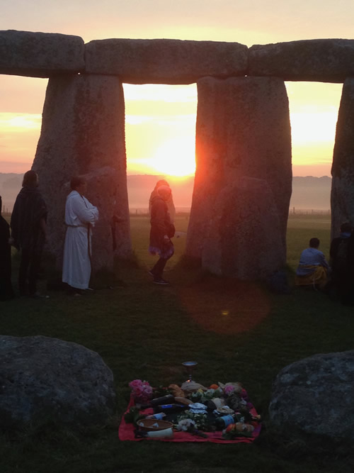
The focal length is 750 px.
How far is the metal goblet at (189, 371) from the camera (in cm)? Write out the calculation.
Edges: (189, 361), (189, 382)
Physical size ≈ 19.9 cm
Size in the image = 382 - 361 = 21 px
Distance from the camera = focal length × physical size / size in the image = 750 × 19.9 / 21 = 710.7 cm
